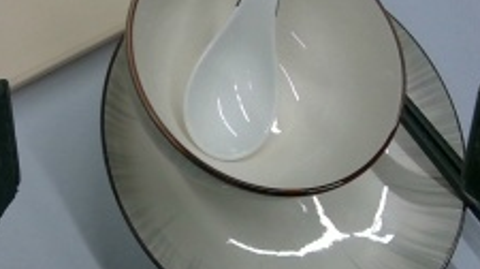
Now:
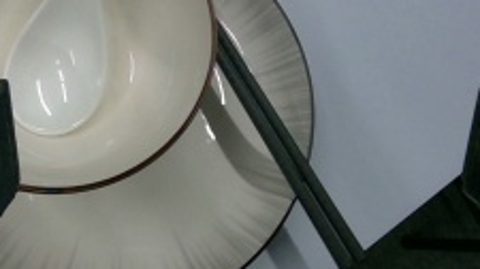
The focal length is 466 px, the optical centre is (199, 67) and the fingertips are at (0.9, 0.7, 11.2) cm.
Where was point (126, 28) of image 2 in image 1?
[292, 55]
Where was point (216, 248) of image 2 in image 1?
[399, 267]
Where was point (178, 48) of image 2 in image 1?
[343, 69]
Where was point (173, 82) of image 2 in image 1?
[337, 102]
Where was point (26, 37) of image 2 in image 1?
[204, 63]
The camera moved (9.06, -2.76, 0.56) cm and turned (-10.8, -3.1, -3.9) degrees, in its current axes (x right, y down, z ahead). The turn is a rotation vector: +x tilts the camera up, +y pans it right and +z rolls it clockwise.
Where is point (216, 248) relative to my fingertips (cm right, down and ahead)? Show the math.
Match in image 1: (399, 267)
Lens distortion: small
Without the rotation = (399, 267) rotated by (10.8, 3.1, 3.9) degrees = (405, 186)
Disparity in x = 405 − 216 = 189 px
Pixels from centre = 405 − 199 = 206 px
Depth = (focal length × move right − pixels from centre × move ahead) / disparity = (466 × 9.06 − 206 × 0.56) / 189 = (4221.96 − 115.36) / 189 = 4106.6 / 189 = 21.7 cm
Right of the camera = (x − centre x) × depth / focal length = (216 − 199) × 21.7 / 466 = 0.8 cm
Down from the camera = (y − centre y) × depth / focal length = (248 − 67) × 21.7 / 466 = 8.4 cm
From the fingertips = (right, down, depth) − fingertips = (0.8, 8.4, 21.7) − (0.9, 0.7, 11.2) = (-0.1, 7.7, 10.5) cm
Between the fingers? no
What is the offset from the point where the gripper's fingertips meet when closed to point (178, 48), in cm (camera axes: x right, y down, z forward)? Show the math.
Match in image 1: (343, 69)
Lens distortion: small
Without the rotation = (343, 69) rotated by (10.8, 3.1, 3.9) degrees = (376, -9)
Disparity in x = 376 − 178 = 198 px
Pixels from centre = 376 − 199 = 177 px
Depth = (focal length × move right − pixels from centre × move ahead) / disparity = (466 × 9.06 − 177 × 0.56) / 198 = (4221.96 − 99.12) / 198 = 4122.84 / 198 = 20.8 cm
Right of the camera = (x − centre x) × depth / focal length = (178 − 199) × 20.8 / 466 = -0.9 cm
Down from the camera = (y − centre y) × depth / focal length = (48 − 67) × 20.8 / 466 = -0.8 cm
From the fingertips = (right, down, depth) − fingertips = (-0.9, -0.8, 20.8) − (0.9, 0.7, 11.2) = (-1.8, -1.5, 9.6) cm
Between the fingers? no
